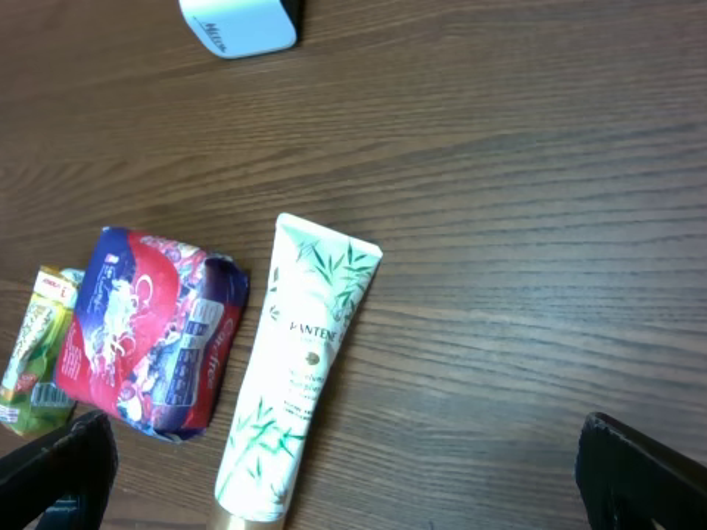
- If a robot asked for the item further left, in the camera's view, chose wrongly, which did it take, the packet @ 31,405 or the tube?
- the tube
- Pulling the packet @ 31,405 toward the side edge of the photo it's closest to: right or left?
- left
